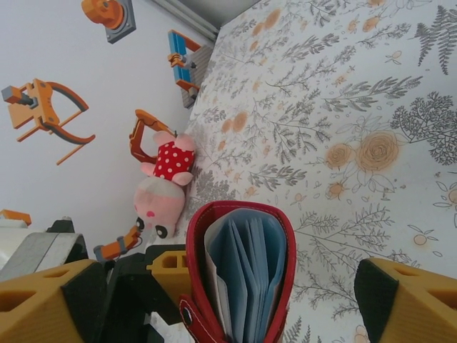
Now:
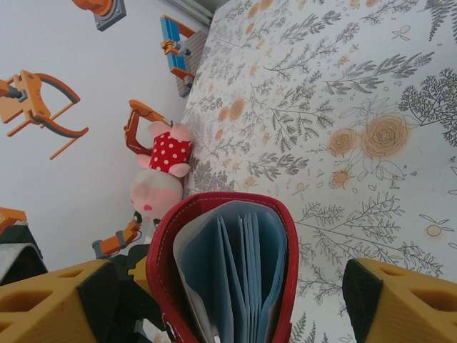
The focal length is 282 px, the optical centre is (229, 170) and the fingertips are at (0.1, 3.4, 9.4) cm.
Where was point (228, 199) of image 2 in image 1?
[236, 206]
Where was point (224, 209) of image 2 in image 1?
[234, 215]
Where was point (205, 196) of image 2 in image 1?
[218, 203]
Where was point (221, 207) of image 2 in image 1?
[231, 213]
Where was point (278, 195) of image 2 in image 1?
[278, 204]
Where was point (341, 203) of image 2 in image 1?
[336, 213]
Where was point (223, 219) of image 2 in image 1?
[235, 224]
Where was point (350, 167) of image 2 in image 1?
[346, 180]
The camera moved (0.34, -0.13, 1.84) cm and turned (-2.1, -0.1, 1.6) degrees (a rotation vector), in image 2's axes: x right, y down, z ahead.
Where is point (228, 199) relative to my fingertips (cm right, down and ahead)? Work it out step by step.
Match in image 1: (236, 206)
Lens distortion: small
Corrected for the turn = (236, 206) rotated by (2.1, 0.1, -1.6) degrees = (237, 195)
Shift in x = 237 - 228 = 9 px, too small to triangulate
Depth: about 12.9 cm
Right of the camera = (x - centre x) * depth / focal length = (228 - 229) * 12.9 / 282 = 0.0 cm
Down from the camera = (y - centre y) * depth / focal length = (199 - 170) * 12.9 / 282 = 1.3 cm
Offset = (right, down, depth) - fingertips = (0.0, 1.3, 12.9) - (0.1, 3.4, 9.4) = (-0.1, -2.1, 3.5) cm
Would the fingertips close on that exact spot? no
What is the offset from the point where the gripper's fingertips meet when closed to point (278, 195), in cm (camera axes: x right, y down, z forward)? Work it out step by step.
Match in image 1: (278, 204)
Lens distortion: small
Corrected for the turn = (278, 204) rotated by (2.1, 0.1, -1.6) degrees = (279, 192)
Shift in y = 192 - 195 = -3 px, too small to triangulate
Depth: about 33.5 cm
Right of the camera = (x - centre x) * depth / focal length = (278 - 229) * 33.5 / 282 = 5.8 cm
Down from the camera = (y - centre y) * depth / focal length = (195 - 170) * 33.5 / 282 = 3.0 cm
Offset = (right, down, depth) - fingertips = (5.8, 3.0, 33.5) - (0.1, 3.4, 9.4) = (5.7, -0.4, 24.1) cm
Would the fingertips close on that exact spot? no
